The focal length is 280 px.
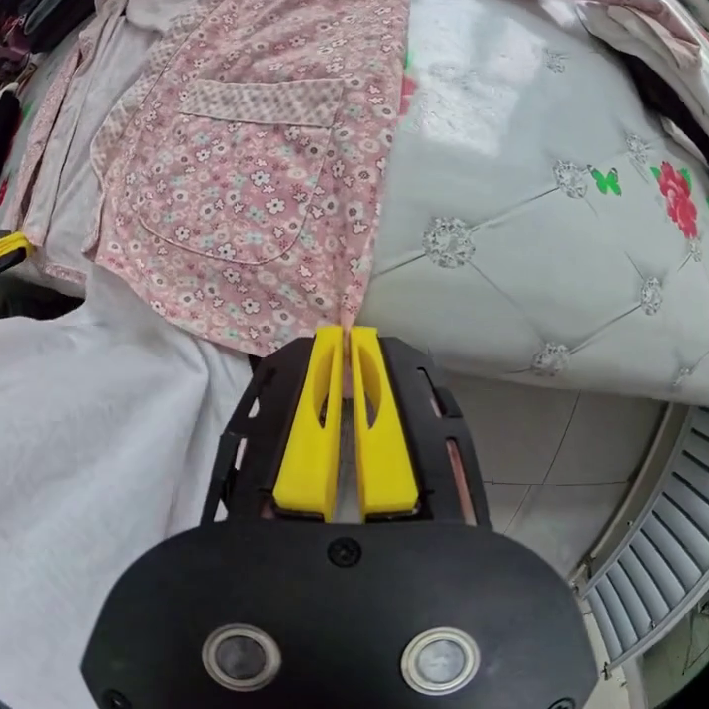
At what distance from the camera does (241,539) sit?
0.046 meters

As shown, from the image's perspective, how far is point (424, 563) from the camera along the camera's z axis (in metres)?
0.044

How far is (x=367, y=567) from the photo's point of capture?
0.145 feet

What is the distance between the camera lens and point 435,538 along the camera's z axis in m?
0.048

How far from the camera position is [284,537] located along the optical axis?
0.048 metres

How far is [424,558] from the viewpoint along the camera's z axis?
4.5 centimetres
